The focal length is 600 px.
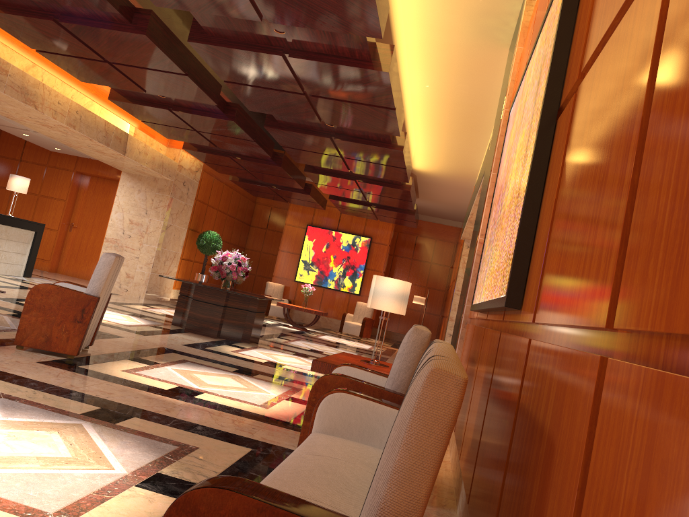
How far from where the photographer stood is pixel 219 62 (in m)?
6.67

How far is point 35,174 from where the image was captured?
15.6 metres

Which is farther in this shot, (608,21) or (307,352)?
(307,352)

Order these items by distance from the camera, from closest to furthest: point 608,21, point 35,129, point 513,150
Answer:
point 608,21, point 513,150, point 35,129

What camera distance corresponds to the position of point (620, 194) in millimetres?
1140

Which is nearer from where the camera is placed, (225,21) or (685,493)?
(685,493)

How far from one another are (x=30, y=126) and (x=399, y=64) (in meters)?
6.73

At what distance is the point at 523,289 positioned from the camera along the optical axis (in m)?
2.13

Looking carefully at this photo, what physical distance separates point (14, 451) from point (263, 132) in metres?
8.27

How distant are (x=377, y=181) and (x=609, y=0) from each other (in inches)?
395

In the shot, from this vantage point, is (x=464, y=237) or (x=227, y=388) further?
(x=464, y=237)

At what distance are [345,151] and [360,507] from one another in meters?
7.85

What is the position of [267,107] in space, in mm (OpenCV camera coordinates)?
(-1036, -1711, 8020)

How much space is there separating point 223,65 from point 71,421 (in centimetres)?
448

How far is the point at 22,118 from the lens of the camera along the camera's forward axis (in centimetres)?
976

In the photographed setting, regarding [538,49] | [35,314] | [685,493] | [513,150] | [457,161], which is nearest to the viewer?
[685,493]

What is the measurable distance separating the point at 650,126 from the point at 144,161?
1210 centimetres

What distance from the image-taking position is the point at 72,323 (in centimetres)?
514

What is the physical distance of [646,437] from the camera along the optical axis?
78 centimetres

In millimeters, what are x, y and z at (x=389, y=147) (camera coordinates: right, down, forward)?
(658, -1286, 8765)

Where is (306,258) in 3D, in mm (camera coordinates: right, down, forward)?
(-1126, 716, 17653)

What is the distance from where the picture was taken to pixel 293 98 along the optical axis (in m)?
7.40

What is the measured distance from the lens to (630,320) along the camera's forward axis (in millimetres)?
940
